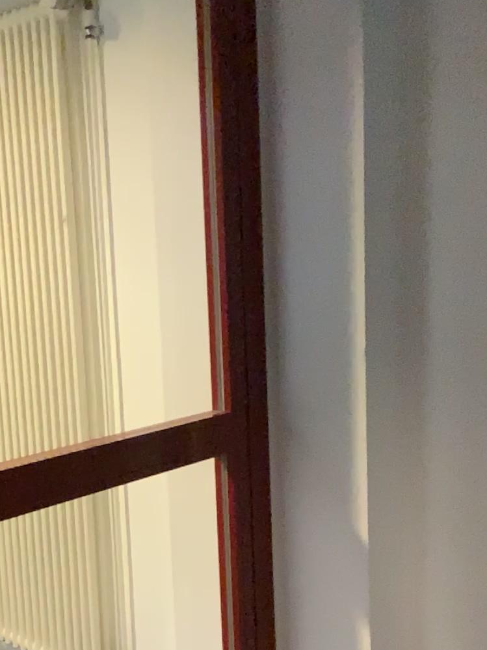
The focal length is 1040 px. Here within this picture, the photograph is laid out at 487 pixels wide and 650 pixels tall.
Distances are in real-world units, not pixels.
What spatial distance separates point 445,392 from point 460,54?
0.69 m

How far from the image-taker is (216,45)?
2227mm

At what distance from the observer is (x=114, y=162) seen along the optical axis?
285 centimetres

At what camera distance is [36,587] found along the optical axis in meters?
3.20

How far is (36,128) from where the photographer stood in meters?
2.93

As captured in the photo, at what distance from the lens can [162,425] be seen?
7.58 ft

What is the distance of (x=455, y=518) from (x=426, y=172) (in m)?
0.75

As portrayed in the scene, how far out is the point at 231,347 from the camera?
2.35 meters

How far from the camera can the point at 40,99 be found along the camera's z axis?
2890 mm

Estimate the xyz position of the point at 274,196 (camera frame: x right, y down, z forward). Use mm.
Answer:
(67, -277, 2294)

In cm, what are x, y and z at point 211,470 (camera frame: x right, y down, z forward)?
(-7, 33, 236)

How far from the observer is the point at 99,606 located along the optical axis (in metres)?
3.07

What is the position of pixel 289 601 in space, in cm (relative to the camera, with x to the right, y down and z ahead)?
(11, 63, 233)

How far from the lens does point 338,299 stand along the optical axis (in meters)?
2.20
